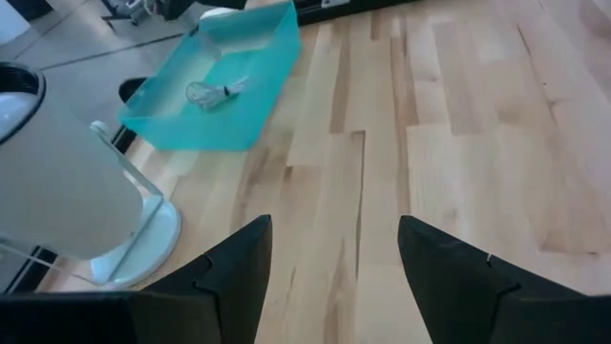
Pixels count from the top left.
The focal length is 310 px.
Which direction and how far sideways to align the fingertips with the bin at pixel (242, 114)? Answer in millimetres.

Left: 87 mm.

Would moving the gripper 100 mm in its pointing direction leave it still before the bin at pixel (242, 114)?

Yes.

